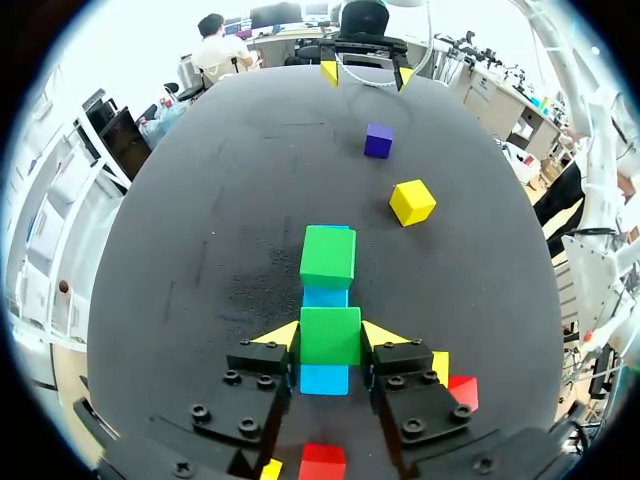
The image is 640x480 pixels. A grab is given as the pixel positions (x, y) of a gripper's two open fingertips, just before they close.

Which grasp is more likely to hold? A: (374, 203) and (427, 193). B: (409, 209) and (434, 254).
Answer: A

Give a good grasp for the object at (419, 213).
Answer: [[372, 194], [443, 225]]

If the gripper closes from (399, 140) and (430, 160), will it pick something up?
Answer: No

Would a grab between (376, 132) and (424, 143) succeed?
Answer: No

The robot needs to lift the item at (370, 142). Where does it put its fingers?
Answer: [[356, 142], [396, 149]]

